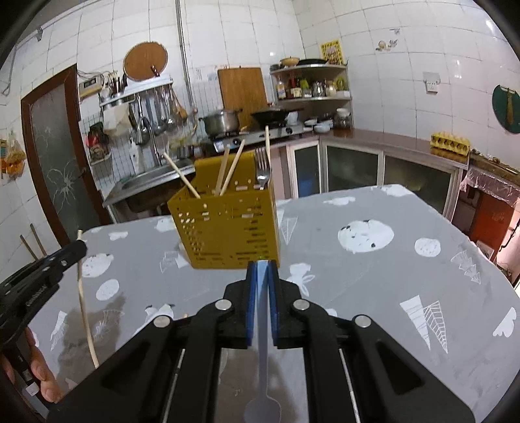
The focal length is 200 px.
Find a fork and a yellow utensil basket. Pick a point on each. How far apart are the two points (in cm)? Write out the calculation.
Fork: pixel (260, 156), depth ≈ 30.7 cm
Yellow utensil basket: pixel (228, 231), depth ≈ 28.7 cm
Offset in the image plane ≈ 12.5 cm
Depth offset = 30.7 - 28.7 = 2.0 cm
Straight-line distance = √(offset in the image plane² + depth offset²) = √(12.5² + 2.0²) = 12.7 cm
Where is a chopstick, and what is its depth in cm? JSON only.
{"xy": [168, 159], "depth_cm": 31.9}
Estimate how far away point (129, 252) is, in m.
0.39
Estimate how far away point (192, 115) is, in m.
1.38
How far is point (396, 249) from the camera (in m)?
0.28
